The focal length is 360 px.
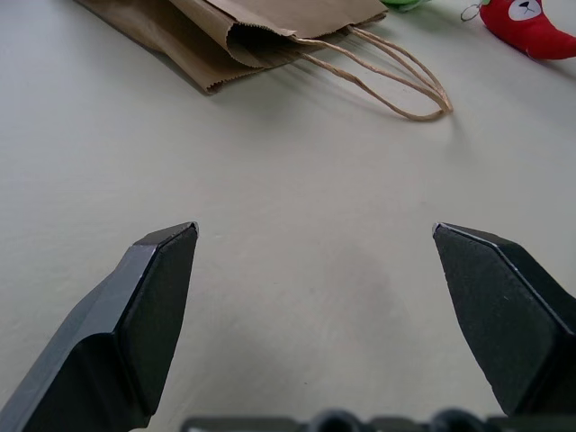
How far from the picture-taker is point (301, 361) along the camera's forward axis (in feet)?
0.35

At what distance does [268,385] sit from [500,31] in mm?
368

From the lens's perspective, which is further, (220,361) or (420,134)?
(420,134)

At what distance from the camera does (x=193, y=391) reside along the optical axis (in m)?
0.09

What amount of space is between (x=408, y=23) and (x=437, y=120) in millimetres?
135

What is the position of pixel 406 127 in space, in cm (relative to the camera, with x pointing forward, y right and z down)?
(19.7, 6.6, -5.1)

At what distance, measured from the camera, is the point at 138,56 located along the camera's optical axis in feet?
0.59

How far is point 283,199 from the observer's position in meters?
0.15

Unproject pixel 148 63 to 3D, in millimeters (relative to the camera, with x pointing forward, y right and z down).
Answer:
(179, -71, -79)

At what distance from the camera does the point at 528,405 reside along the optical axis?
0.07 meters

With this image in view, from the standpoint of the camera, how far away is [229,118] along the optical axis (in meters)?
0.17

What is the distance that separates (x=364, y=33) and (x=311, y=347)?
228 mm

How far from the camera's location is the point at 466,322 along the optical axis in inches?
3.43

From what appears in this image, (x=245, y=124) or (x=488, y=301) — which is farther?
(x=245, y=124)

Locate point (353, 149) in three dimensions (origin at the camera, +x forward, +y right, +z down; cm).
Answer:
(17.5, 3.2, -3.4)

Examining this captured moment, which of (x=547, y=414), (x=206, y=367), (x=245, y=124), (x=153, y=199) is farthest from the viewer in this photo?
(x=245, y=124)

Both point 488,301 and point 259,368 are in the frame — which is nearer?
point 488,301

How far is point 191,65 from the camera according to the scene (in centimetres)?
17.5

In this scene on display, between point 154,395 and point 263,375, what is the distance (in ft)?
0.12

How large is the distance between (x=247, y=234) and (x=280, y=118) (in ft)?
0.23

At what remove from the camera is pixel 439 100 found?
0.711 ft

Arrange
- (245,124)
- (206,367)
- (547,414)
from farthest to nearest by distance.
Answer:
1. (245,124)
2. (206,367)
3. (547,414)
